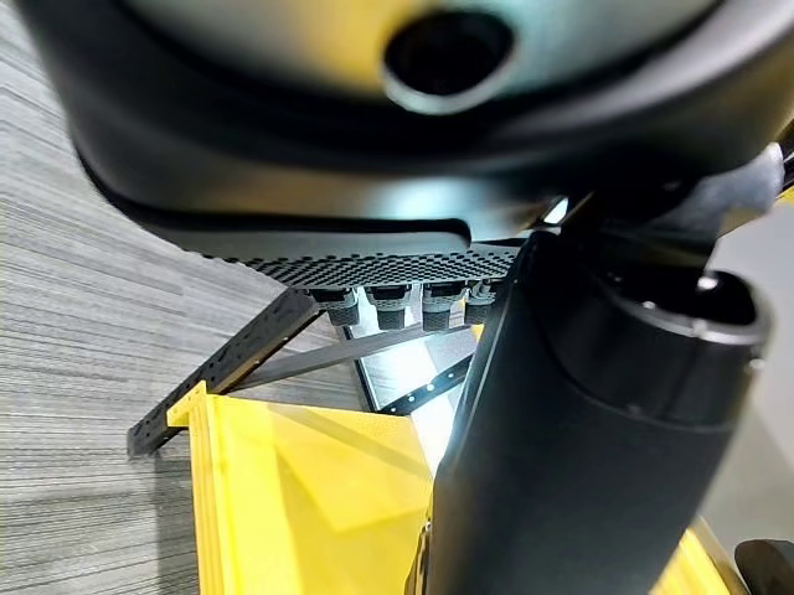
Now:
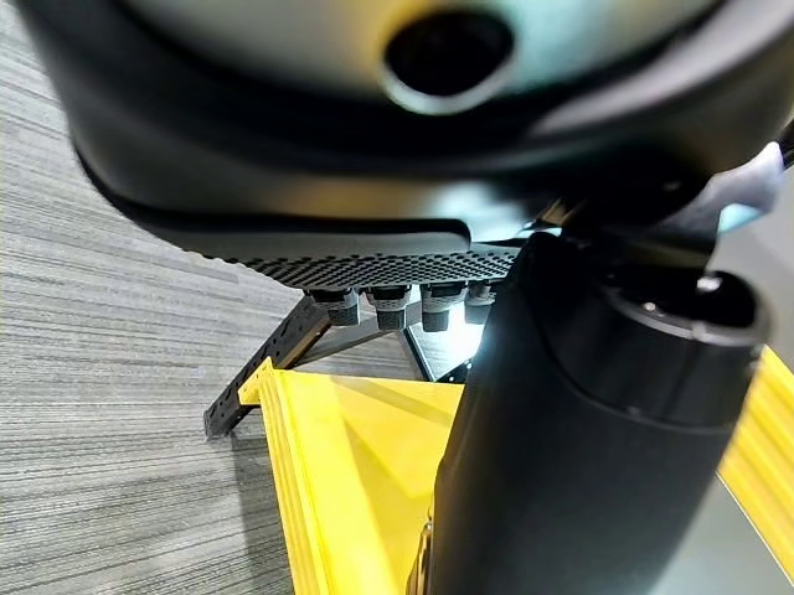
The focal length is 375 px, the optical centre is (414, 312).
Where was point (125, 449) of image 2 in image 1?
[37, 464]
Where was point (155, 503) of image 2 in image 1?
[63, 525]
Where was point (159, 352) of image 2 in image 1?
[86, 363]
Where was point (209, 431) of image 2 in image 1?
[131, 451]
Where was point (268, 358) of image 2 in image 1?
[202, 382]
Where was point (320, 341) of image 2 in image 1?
[260, 368]
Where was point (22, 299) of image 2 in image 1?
out of view
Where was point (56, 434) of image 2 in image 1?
out of view
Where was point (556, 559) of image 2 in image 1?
on the gripper
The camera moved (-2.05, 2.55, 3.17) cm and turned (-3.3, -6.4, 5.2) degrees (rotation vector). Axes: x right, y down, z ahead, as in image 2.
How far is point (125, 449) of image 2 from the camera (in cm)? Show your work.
Same point in image 1: (37, 464)
Lens distortion: small
Without the rotation = (37, 464) rotated by (3.3, 6.4, -5.2) degrees = (132, 454)
Parallax in x = 132 - 125 = 7 px, too small to triangulate
Depth by eye ~ 62.9 cm
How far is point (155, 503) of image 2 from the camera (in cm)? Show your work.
Same point in image 1: (63, 525)
Lens distortion: small
Without the rotation = (63, 525) rotated by (3.3, 6.4, -5.2) degrees = (160, 506)
Parallax in x = 160 - 155 = 5 px, too small to triangulate
Depth by eye ~ 61.3 cm
